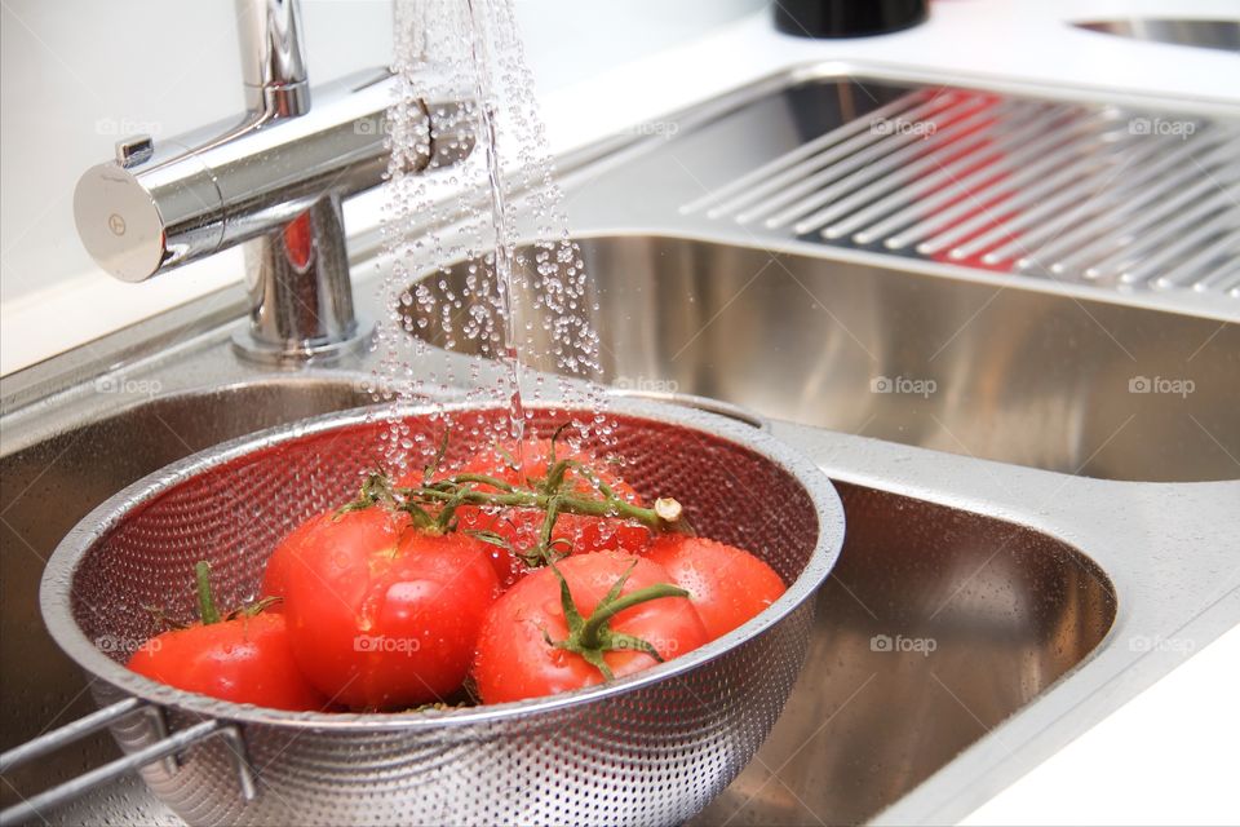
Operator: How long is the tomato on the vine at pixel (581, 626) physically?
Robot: 0.063 m
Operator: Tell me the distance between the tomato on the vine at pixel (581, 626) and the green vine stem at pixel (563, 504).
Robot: 0.071 m
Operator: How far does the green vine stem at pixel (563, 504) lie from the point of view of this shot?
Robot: 0.795 m
